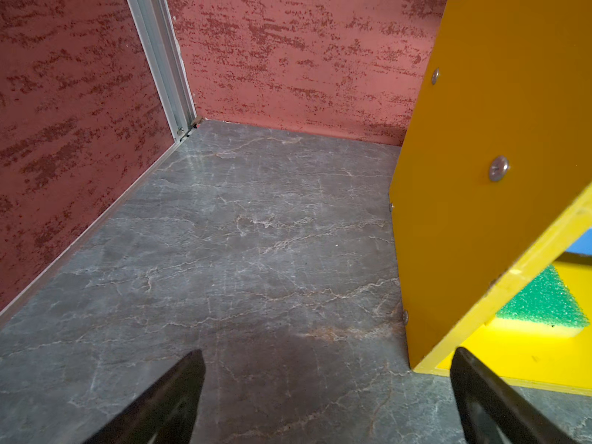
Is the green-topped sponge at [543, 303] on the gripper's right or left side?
right
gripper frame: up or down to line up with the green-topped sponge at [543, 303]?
down
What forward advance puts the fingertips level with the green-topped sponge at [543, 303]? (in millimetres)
82
